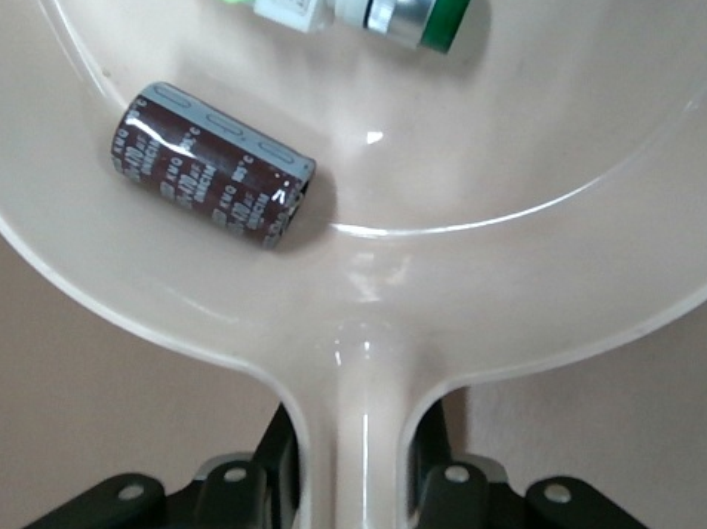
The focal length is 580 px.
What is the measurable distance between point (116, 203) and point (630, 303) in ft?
0.468

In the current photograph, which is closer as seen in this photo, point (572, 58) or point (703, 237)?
point (703, 237)

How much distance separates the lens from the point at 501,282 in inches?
6.46

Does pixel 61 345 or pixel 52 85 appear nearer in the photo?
pixel 52 85

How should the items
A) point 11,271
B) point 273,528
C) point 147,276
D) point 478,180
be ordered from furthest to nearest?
point 11,271 → point 478,180 → point 147,276 → point 273,528

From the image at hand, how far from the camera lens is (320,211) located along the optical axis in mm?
192

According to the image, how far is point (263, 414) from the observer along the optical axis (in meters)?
0.223

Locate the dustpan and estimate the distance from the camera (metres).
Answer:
(363, 304), 0.170 metres

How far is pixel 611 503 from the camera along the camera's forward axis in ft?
0.349

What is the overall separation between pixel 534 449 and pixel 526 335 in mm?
73

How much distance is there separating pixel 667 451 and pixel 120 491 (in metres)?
0.165

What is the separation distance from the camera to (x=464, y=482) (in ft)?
0.382

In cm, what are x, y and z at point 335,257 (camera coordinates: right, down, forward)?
(-0.5, -0.3, 18.5)

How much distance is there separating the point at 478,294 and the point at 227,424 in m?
0.119

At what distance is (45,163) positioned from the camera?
158 millimetres

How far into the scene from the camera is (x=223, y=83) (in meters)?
0.186

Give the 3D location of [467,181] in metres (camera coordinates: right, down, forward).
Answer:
(0.037, -0.027, 0.182)

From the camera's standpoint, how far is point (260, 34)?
179 mm
